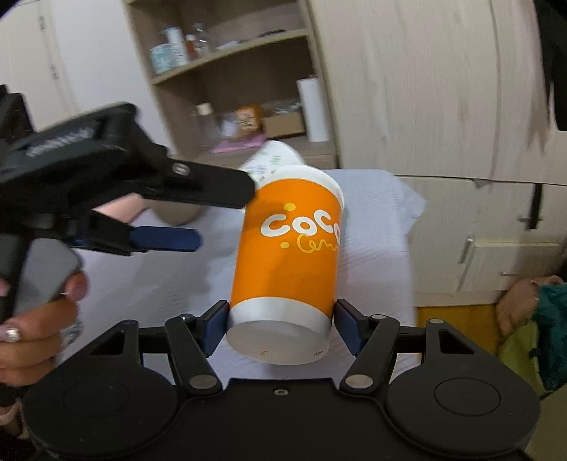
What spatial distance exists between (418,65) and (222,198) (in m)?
0.52

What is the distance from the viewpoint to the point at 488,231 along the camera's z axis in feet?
1.88

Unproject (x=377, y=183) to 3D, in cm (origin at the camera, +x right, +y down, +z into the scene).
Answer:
(12.1, -8.0, 31.3)

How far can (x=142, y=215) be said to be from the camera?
0.39 meters

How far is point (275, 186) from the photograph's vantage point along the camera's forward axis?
15.6 cm

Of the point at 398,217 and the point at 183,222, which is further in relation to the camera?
the point at 183,222

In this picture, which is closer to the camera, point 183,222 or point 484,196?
point 183,222

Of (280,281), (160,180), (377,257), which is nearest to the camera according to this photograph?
(160,180)

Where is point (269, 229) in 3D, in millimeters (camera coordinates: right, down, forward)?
(-6, -9, 138)

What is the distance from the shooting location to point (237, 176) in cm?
11.8

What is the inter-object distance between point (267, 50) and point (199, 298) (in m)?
0.83

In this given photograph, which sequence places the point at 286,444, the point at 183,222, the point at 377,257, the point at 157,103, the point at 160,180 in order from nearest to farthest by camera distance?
the point at 286,444
the point at 160,180
the point at 377,257
the point at 183,222
the point at 157,103

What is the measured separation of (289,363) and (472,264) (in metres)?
0.79

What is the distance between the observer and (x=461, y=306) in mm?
819

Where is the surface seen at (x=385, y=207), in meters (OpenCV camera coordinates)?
(0.114, -0.042, 0.274)

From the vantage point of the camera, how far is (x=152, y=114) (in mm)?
1015

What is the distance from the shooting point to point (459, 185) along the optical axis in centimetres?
52.0

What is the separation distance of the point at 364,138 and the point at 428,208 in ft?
0.81

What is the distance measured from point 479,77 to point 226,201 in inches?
22.78

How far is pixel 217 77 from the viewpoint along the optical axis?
78.9 centimetres

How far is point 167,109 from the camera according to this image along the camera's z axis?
2.179 ft

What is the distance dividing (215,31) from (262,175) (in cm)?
78.9

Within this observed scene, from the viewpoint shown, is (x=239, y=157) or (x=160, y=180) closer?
(x=160, y=180)
